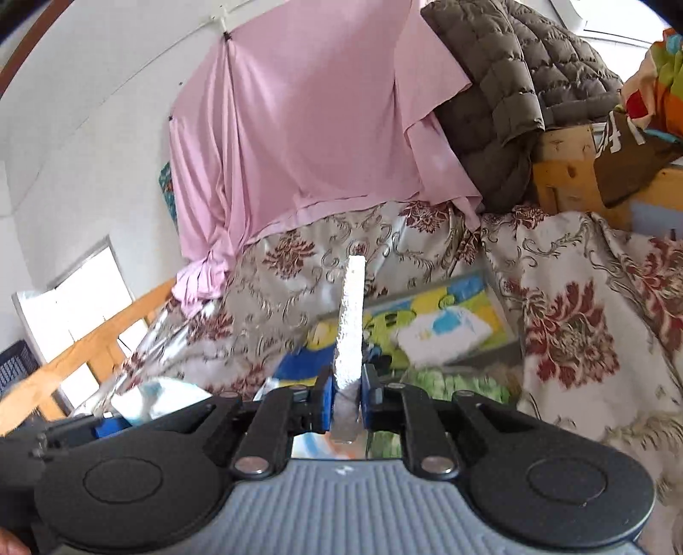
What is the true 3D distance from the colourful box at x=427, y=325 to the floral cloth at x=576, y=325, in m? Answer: Best guess: 0.217 metres.
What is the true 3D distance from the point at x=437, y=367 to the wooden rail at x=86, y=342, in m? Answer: Best guess: 0.754 metres.
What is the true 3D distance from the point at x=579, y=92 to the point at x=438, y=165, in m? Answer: Best guess: 0.452 metres.
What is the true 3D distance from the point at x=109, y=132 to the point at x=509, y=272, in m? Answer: Best guess: 1.876 metres.
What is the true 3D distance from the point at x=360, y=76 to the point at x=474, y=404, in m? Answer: Best guess: 1.211 metres.
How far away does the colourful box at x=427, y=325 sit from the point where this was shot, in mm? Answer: It's about 456 millimetres away.
